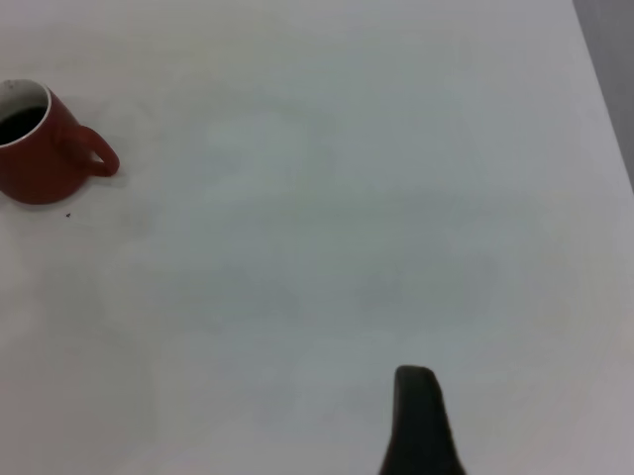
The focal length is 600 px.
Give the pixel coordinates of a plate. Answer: This photo doesn't show any plate.
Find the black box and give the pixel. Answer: I can't answer that: there isn't a black box in the photo.
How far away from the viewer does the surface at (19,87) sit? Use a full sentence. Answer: Along the camera's viewing axis, the surface at (19,87) is 21.4 in out.
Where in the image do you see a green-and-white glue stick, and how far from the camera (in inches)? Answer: I don't see a green-and-white glue stick.
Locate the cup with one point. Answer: (40,152)
